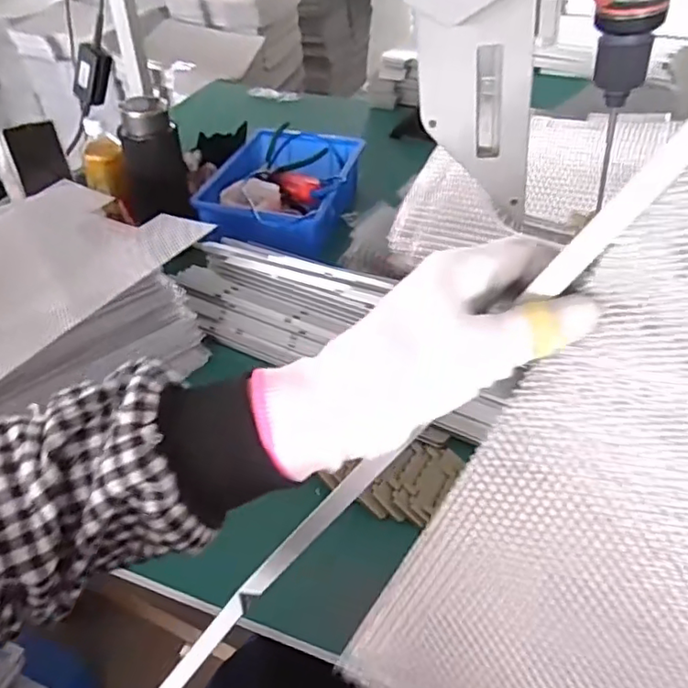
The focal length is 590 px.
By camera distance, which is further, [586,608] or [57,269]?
[57,269]

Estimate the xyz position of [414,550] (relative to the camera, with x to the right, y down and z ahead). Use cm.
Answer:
(3.8, 11.2, 31.3)

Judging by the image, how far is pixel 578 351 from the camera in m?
0.276

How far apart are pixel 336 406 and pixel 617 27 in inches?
9.90

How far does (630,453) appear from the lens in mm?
274

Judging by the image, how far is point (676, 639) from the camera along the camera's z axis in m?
0.282

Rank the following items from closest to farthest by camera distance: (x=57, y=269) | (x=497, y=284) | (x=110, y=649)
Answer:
(x=497, y=284)
(x=57, y=269)
(x=110, y=649)

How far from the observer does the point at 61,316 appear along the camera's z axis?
670 mm

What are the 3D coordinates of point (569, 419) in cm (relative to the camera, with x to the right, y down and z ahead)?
(10.8, 3.6, 28.0)

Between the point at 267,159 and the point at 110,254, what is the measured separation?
0.429 meters

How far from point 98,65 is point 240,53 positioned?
108.2cm

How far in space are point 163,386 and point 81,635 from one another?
1.005 m

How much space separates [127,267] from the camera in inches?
29.18

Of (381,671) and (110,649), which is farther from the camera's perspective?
(110,649)

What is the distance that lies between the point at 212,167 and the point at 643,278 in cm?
88.5

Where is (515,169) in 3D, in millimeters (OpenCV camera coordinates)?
(108, -110, 378)

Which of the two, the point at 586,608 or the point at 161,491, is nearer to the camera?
the point at 161,491

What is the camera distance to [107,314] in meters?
0.604

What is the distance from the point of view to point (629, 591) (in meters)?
0.285

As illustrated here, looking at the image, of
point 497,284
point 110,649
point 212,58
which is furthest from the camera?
point 212,58

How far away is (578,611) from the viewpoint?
294mm

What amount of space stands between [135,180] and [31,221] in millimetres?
209

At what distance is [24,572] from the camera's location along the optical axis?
0.221 metres
